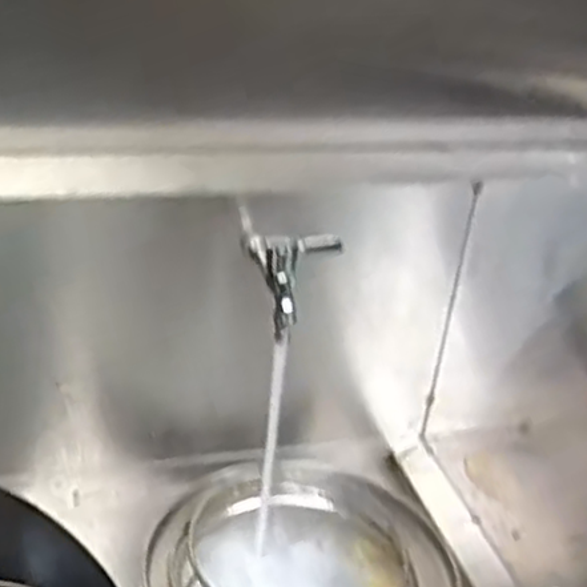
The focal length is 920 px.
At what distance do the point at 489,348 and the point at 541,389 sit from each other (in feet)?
0.450

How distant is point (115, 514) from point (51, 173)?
15.89 inches

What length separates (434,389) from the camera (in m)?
1.145

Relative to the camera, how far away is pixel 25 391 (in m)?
1.150

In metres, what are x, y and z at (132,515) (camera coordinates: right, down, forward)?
(-0.191, 0.263, 1.069)

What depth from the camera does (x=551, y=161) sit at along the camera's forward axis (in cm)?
117.7

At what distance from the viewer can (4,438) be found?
1146 millimetres

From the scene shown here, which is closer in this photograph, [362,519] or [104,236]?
[362,519]

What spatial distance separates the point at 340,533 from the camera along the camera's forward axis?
1004 mm

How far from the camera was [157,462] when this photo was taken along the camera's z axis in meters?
1.136

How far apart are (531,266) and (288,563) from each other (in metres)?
0.463

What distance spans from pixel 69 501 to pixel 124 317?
0.780ft

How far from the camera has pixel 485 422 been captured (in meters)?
1.183

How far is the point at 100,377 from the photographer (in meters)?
1.154

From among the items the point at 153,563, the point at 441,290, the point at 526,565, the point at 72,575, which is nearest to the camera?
the point at 72,575

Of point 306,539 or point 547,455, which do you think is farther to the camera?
point 547,455

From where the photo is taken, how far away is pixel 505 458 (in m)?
1.130

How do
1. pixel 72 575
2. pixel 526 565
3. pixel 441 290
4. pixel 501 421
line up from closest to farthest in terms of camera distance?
pixel 72 575 < pixel 526 565 < pixel 441 290 < pixel 501 421

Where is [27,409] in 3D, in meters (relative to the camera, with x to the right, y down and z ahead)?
(-0.338, 0.147, 1.148)

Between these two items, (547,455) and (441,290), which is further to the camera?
(547,455)

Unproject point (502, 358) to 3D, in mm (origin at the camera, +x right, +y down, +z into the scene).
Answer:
(264, 83, 1177)

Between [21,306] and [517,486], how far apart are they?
0.645 meters

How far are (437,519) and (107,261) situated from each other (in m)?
0.503
